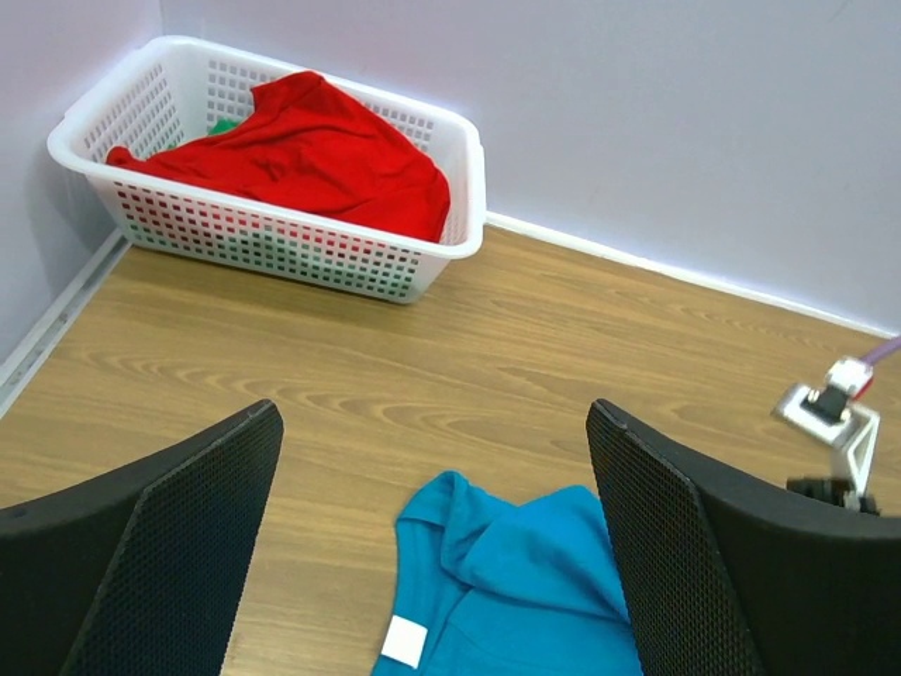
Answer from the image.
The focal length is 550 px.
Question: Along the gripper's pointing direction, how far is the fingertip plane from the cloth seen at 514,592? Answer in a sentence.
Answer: The approach-axis offset between the TCP and the cloth seen at 514,592 is 31 mm.

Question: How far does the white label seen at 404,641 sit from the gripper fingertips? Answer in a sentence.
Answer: The separation between the fingertips and the white label seen at 404,641 measures 258 mm.

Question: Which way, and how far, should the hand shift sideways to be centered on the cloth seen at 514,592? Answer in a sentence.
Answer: To be in line with the cloth seen at 514,592, the fingertips should slide 48 mm right.

